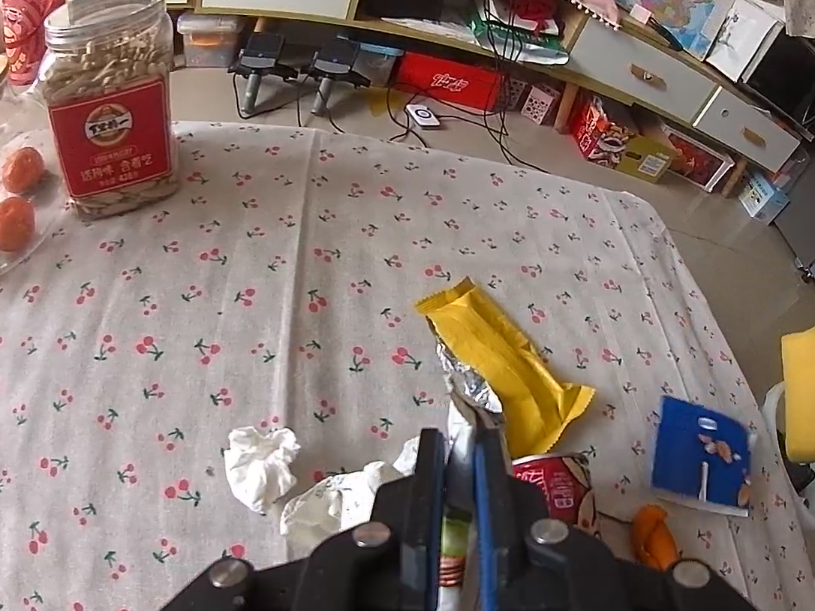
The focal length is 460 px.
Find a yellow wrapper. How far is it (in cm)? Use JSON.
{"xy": [500, 365], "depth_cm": 27.6}
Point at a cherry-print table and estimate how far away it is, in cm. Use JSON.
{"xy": [100, 381], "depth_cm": 19.8}
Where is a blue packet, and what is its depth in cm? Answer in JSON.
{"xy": [697, 456], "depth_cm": 28.3}
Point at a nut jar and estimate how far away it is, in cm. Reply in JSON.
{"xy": [108, 102], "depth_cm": 19.3}
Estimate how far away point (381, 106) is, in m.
1.038
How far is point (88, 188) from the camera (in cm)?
22.9
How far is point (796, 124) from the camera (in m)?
1.143
